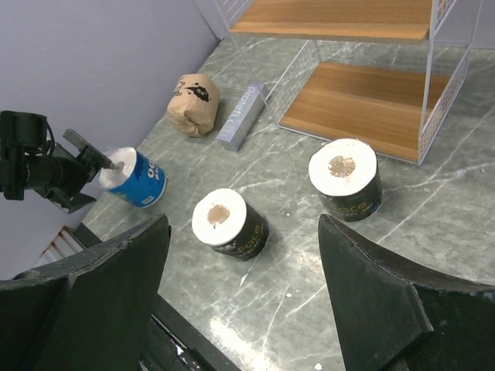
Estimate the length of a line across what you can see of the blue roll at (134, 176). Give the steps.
True size ≈ 10.3 cm
Edges: (122, 199), (145, 158)
Apparent size = √((145 - 122)² + (199 - 158)²) = 47 px
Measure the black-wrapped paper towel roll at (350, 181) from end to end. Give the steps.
True size ≈ 13.2 cm
Edges: (331, 142), (368, 216)
Apparent size = √((368 - 331)² + (216 - 142)²) = 83 px
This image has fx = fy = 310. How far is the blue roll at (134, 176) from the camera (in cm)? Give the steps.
Depth = focal length · true size / apparent size = 310 · 10.3 / 47 = 67.9 cm
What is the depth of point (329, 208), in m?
0.49
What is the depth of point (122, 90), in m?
0.80
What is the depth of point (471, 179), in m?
0.46
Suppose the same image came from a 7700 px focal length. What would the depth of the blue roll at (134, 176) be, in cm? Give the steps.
Depth = focal length · true size / apparent size = 7700 · 10.3 / 47 = 1687.4 cm
